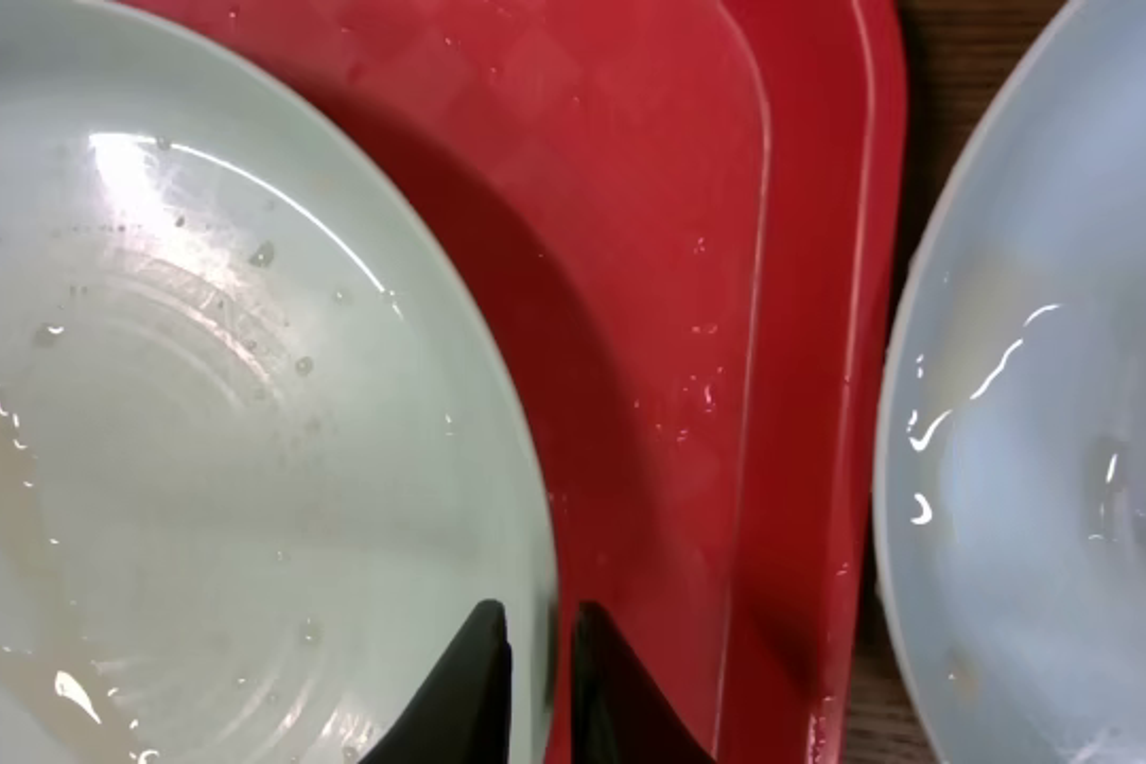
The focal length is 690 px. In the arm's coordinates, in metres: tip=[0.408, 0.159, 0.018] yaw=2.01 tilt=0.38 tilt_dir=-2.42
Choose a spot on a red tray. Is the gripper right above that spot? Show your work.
Red tray: pixel (637, 149)
Spot straight below the gripper: (555, 570)
Gap right in the picture ≈ 0.013 m
Gap up in the picture ≈ 0.071 m
Picture right, in the arm's axes = (cos(yaw), sin(yaw)) = (cos(2.01), sin(2.01)) = (-0.425, 0.905)
Picture up, in the arm's axes = (-sin(yaw), cos(yaw)) = (-0.905, -0.425)
Move = gap right × picture right + gap up × picture up = 0.013 × (-0.425, 0.905) + 0.071 × (-0.905, -0.425) = (-0.070, -0.018) m
Goal = tip + move = (0.408, 0.159) + (-0.070, -0.018) = (0.338, 0.141) m
Distance to move = √((-0.070)² + (-0.018)²) = 0.072 m
Lined up (within 0.02 m)? 0.072 ≥ 0.02, so no
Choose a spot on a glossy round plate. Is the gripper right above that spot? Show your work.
Glossy round plate: pixel (232, 512)
Spot straight below the gripper: (555, 570)
Gap right in the picture ≈ -0.056 m
Gap up in the picture ≈ 0.010 m
Picture right, in the arm's axes = (cos(yaw), sin(yaw)) = (cos(2.01), sin(2.01)) = (-0.425, 0.905)
Picture up, in the arm's axes = (-sin(yaw), cos(yaw)) = (-0.905, -0.425)
Move = gap right × picture right + gap up × picture up = -0.056 × (-0.425, 0.905) + 0.010 × (-0.905, -0.425) = (0.015, -0.055) m
Goal = tip + move = (0.408, 0.159) + (0.015, -0.055) = (0.423, 0.104) m
Distance to move = √(0.015² + (-0.055)²) = 0.057 m
Lined up (within 0.02 m)? 0.057 ≥ 0.02, so no
